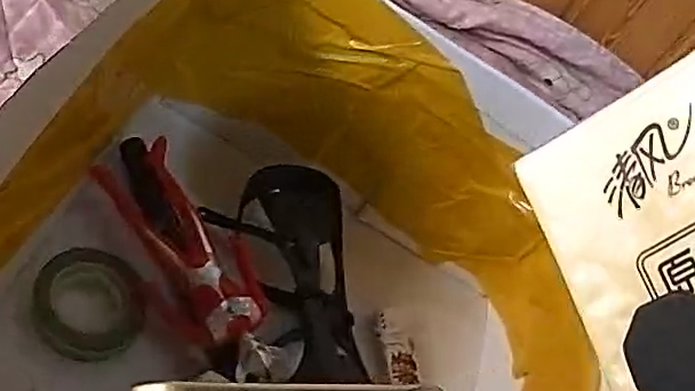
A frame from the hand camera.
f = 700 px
<question>Is a right pan the correct fix for the tape roll being off-centre?
A: yes B: no</question>
<answer>B: no</answer>
<question>Facing the same way as the lens, would the tape roll be off to your right or left?
A: right B: left</question>
<answer>B: left</answer>
